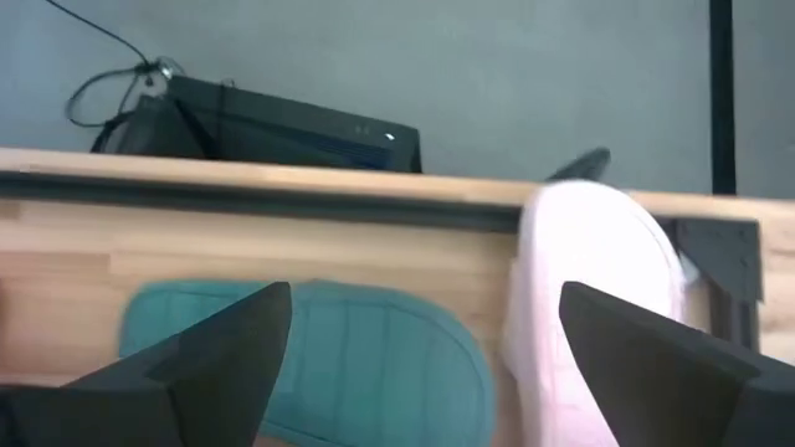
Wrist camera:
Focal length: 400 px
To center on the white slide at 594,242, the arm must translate right.
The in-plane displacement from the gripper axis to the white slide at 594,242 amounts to 11 centimetres to the right and 4 centimetres down.
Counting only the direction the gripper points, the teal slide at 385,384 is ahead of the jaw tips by 9 centimetres.
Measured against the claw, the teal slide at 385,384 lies left.
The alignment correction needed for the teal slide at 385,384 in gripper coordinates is 2 centimetres to the left and 11 centimetres down.
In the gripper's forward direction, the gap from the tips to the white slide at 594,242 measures 12 centimetres.
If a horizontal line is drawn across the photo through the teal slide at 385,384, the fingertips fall above it.
